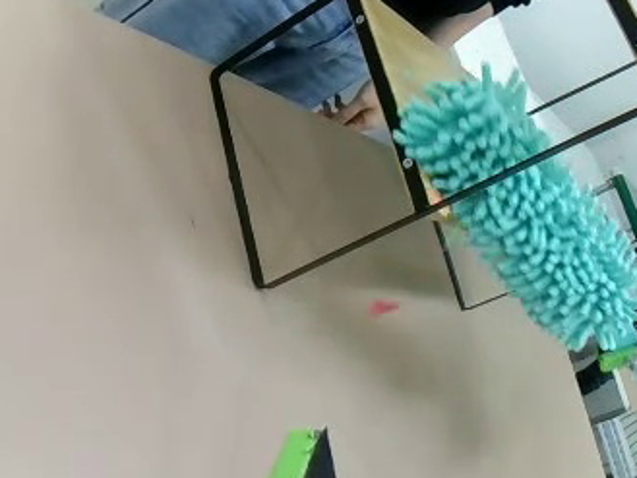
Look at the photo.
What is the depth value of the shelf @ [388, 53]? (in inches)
The distance from the camera to the shelf @ [388, 53] is 21.2in.

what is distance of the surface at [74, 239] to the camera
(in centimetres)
The depth of the surface at [74, 239] is 42.7cm.

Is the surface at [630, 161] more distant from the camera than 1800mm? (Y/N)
Y

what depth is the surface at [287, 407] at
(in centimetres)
The surface at [287, 407] appears at a camera distance of 53.7cm.

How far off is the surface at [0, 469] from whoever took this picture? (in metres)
The surface at [0, 469] lies at roughly 0.322m from the camera.

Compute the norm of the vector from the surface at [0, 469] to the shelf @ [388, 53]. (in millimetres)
distance from the surface at [0, 469] to the shelf @ [388, 53] is roughly 404mm

